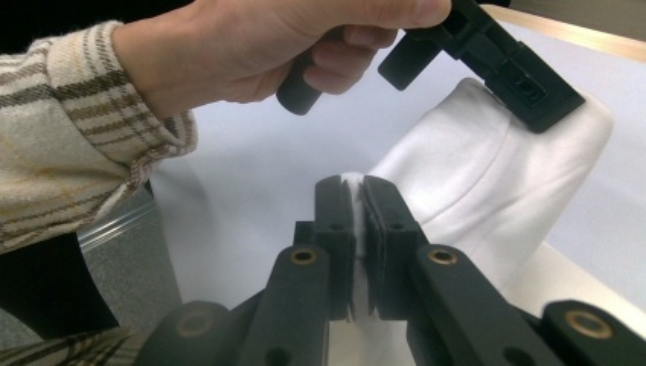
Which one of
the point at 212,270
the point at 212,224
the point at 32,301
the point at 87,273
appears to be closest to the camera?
the point at 212,270

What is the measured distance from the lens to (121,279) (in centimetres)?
107.4

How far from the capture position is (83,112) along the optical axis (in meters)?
0.17

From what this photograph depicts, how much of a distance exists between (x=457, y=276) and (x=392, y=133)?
266mm

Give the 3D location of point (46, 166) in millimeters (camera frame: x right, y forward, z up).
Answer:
(-154, 183, 8)

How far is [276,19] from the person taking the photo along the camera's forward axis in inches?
5.68

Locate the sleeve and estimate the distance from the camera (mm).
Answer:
(69, 130), 175 mm

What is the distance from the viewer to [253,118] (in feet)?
1.22

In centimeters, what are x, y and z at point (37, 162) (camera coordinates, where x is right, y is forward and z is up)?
(-15.6, 17.9, 1.1)

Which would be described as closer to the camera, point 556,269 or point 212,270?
point 556,269

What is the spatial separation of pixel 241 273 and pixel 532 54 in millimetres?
210

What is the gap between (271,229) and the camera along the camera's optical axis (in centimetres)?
25.7

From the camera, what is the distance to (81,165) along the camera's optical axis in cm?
19.0

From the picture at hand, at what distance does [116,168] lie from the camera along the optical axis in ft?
0.66

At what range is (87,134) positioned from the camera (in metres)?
0.18

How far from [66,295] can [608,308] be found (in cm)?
46.1

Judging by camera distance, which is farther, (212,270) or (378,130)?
(378,130)

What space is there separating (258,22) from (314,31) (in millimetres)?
25
